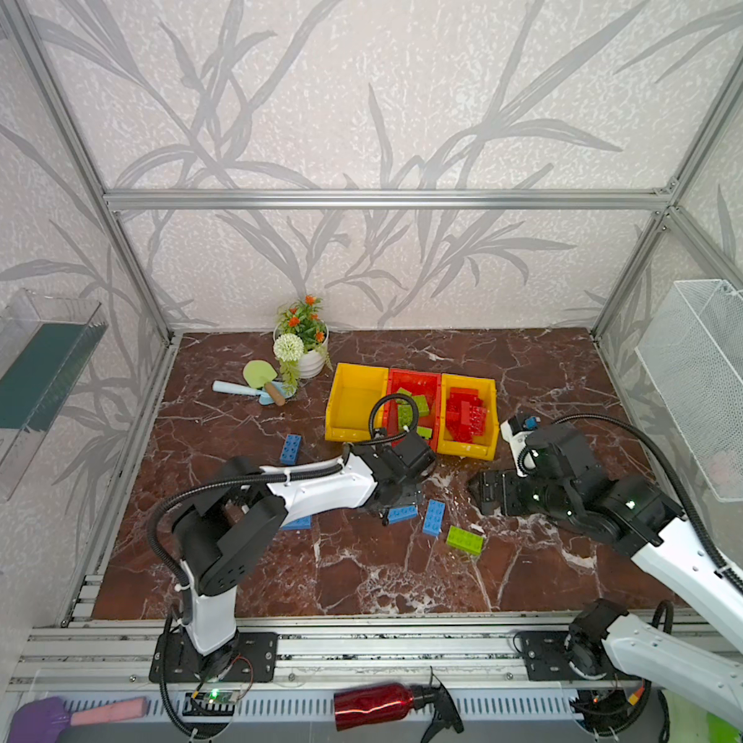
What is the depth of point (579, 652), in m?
0.665
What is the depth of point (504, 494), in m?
0.654
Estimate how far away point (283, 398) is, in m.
1.055
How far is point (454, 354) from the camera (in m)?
1.187
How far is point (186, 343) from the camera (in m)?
1.213
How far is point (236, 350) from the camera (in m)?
1.195
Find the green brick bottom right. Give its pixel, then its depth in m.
(459, 537), 0.866 m
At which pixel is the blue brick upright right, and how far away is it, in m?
(431, 525), 0.881 m
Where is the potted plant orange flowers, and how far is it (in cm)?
(301, 342), 101.0 cm
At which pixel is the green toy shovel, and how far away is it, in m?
(258, 374), 1.135 m
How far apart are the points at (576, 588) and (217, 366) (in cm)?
91.8
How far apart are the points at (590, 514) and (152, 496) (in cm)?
81.5
